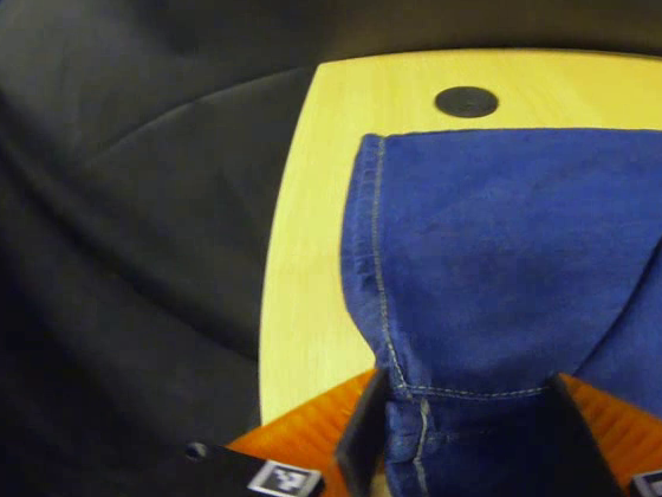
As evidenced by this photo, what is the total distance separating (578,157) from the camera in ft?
0.649

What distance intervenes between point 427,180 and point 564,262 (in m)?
0.099

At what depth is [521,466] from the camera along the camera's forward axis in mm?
104

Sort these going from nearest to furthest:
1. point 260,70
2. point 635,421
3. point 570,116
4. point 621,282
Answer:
point 635,421 < point 621,282 < point 570,116 < point 260,70

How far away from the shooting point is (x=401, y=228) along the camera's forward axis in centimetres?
20.1

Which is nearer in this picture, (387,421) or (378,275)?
(387,421)

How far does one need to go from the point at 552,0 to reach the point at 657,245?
30.9cm

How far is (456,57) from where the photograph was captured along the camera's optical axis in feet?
1.063

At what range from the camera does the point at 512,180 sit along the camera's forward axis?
0.201 metres

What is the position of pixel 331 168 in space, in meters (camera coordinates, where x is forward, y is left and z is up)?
(0.254, 0.001, 0.061)

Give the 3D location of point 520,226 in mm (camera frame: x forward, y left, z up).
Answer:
(179, -98, 13)

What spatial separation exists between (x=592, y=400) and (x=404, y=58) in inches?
14.70

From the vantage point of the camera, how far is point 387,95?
11.83 inches

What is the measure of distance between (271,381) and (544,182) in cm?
19.5

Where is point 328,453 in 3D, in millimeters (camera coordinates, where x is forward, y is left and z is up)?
(85, 6, -58)

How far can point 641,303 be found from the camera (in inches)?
5.00

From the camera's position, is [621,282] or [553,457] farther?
[621,282]

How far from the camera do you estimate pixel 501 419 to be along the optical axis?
0.404 feet

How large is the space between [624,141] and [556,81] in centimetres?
11.3

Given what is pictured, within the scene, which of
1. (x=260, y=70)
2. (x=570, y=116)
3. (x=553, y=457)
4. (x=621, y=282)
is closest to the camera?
(x=553, y=457)

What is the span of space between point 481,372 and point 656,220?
142mm

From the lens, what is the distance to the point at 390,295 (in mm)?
177

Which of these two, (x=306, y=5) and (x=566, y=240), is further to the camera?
(x=306, y=5)
